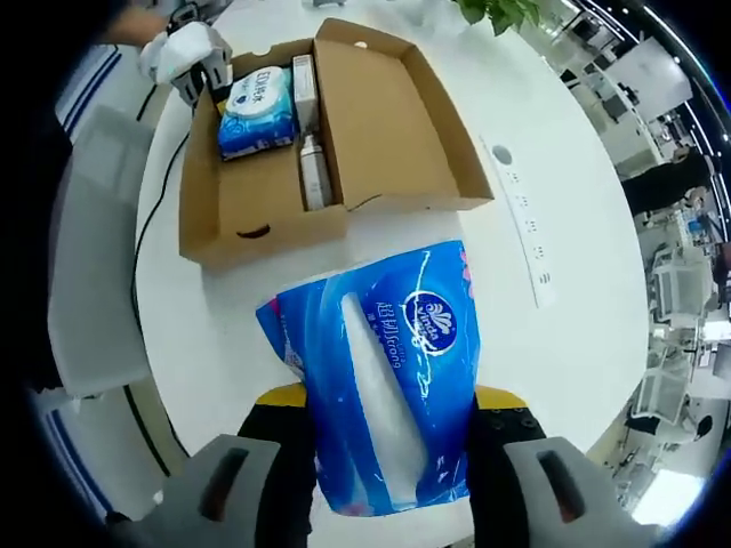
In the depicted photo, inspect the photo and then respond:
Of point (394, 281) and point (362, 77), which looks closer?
point (394, 281)

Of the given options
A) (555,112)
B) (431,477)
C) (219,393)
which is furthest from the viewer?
(555,112)

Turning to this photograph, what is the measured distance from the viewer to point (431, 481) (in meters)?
0.074

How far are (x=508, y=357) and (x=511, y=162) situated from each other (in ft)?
1.010

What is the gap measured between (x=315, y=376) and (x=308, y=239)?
17.1 cm

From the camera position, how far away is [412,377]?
0.077 metres

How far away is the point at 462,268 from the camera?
0.083 meters

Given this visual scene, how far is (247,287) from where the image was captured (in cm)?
23.6

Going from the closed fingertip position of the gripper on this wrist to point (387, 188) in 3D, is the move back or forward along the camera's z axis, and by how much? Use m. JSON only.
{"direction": "forward", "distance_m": 0.073}

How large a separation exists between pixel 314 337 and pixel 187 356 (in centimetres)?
26.6

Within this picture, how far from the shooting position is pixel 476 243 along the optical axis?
0.294 metres

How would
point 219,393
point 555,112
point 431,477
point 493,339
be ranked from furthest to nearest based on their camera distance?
point 555,112 → point 493,339 → point 219,393 → point 431,477

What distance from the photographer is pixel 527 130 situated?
1.161 feet

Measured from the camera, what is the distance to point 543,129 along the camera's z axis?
370 millimetres

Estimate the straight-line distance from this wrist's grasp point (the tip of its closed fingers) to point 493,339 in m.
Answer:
0.207

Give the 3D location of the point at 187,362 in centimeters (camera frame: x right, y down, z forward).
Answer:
(-24.2, 10.3, 20.9)

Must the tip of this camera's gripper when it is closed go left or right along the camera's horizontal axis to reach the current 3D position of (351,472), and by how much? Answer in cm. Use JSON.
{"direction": "left", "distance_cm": 2.5}

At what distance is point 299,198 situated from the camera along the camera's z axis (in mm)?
255

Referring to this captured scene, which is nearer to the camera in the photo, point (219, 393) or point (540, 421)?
point (219, 393)

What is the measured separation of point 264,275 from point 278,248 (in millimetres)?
42

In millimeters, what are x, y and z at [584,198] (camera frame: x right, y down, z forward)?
(438, -178, 371)

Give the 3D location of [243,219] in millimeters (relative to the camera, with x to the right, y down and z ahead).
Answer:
(-163, -69, 240)

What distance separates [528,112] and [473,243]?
0.392 meters

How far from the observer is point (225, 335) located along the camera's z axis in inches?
8.86

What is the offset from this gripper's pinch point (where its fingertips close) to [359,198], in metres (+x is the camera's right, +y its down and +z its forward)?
(-0.031, -0.119, 0.054)

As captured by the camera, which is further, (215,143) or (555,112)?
(555,112)

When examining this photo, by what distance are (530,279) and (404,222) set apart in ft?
0.669
